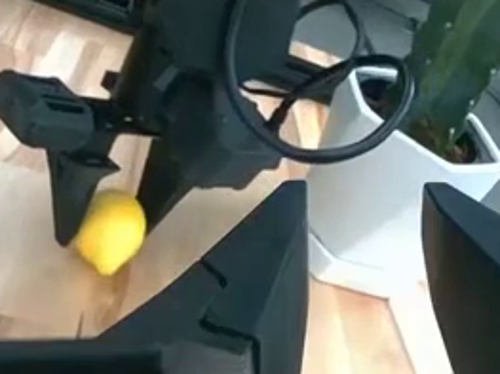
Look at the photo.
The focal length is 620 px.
Query: Planning a pinch grasp on the yellow lemon at (107, 240): how wide is it? Round it. Tell me briefly.
Result: Around 4cm across.
